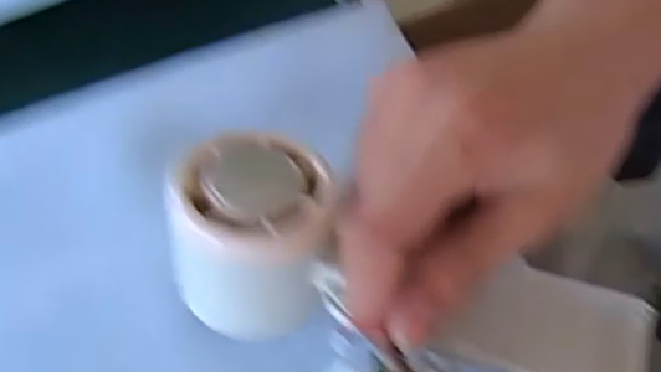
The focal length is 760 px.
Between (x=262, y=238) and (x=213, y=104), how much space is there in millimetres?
107

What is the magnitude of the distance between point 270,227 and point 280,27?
133 mm

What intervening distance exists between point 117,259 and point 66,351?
40 mm

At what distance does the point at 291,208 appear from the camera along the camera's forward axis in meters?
0.246

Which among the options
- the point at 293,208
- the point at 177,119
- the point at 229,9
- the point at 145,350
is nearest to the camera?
the point at 293,208

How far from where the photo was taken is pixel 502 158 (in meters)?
0.222

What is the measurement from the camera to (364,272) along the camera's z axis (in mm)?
224

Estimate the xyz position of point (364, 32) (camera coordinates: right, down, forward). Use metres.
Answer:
(0.015, -0.069, 0.345)

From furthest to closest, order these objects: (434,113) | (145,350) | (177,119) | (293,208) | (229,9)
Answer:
(229,9) → (177,119) → (145,350) → (293,208) → (434,113)

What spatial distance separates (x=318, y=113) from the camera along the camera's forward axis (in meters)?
0.331

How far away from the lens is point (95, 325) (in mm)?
292

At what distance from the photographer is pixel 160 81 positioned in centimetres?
33.1

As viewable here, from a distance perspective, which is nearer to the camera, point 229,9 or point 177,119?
point 177,119

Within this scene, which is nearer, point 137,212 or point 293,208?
point 293,208

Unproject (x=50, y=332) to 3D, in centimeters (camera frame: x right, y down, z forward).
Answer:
(-10.7, 5.6, 29.1)

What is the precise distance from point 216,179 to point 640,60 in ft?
0.498

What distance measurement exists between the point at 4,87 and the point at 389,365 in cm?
24.3

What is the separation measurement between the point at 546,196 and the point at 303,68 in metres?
0.136

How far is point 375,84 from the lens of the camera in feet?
0.844

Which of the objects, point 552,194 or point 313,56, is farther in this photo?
point 313,56

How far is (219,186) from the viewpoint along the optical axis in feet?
0.813

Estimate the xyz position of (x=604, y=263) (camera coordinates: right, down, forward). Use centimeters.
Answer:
(14.9, 4.2, 41.4)

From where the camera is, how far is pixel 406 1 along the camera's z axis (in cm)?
59.9
